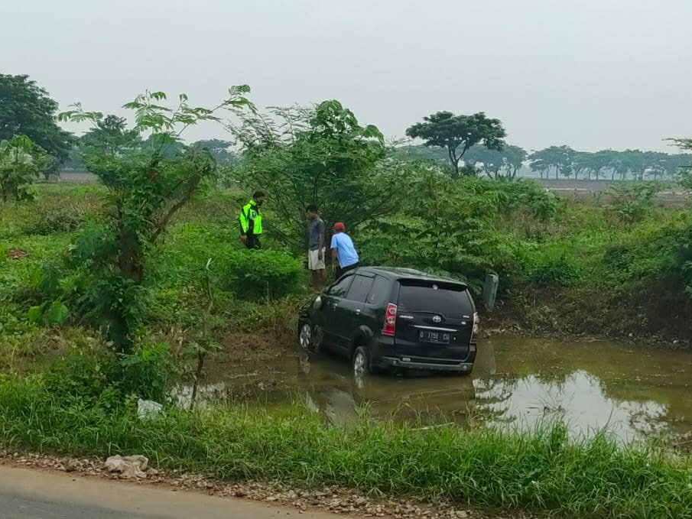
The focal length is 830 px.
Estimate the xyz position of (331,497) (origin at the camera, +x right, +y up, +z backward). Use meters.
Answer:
(-0.11, -1.87, -6.53)

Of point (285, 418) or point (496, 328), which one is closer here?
point (285, 418)

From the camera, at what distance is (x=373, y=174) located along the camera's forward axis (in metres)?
18.9

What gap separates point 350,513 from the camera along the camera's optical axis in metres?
6.25

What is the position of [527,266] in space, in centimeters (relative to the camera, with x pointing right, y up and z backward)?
(430, -16, -1962)

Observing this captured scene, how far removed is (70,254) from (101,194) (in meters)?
0.74

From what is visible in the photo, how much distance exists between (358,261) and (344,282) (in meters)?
3.28

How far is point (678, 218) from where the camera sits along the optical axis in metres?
19.2

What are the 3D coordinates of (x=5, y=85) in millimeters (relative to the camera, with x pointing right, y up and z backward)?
(-23354, 11967, -57354)

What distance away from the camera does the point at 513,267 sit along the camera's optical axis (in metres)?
19.5

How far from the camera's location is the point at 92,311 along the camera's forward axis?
855cm

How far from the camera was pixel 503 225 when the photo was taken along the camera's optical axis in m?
26.5

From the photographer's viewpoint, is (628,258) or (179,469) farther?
(628,258)

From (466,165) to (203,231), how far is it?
114 ft

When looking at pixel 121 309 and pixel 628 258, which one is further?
pixel 628 258

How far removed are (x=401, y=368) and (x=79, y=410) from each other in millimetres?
5834

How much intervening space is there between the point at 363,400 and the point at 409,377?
1.69 metres

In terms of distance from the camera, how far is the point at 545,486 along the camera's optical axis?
6.31 m

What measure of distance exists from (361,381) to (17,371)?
15.8 ft

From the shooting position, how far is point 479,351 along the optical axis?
1551 centimetres

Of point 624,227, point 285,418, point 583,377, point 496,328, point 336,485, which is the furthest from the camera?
point 624,227

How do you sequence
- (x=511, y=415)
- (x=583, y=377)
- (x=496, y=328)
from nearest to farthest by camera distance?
(x=511, y=415) → (x=583, y=377) → (x=496, y=328)

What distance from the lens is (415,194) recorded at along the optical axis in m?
19.1
